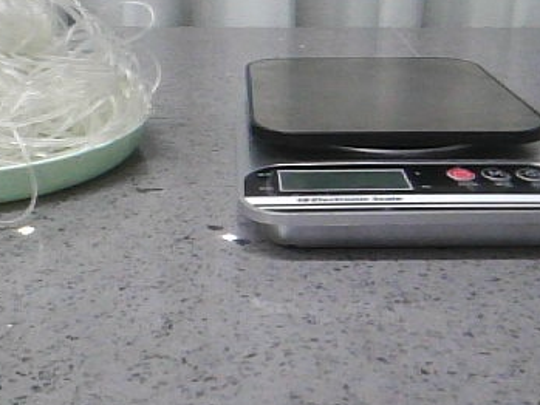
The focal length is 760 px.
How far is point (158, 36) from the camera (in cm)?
76.8
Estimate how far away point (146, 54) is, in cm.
77.5
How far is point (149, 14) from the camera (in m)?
0.764
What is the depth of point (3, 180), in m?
0.331
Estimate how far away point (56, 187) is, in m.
0.349
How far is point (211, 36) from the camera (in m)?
0.844
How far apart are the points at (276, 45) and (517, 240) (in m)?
0.511
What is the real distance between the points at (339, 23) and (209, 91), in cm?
16.4
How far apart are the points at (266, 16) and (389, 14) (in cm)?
12.2
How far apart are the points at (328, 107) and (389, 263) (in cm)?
56.7
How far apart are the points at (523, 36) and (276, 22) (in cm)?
24.9
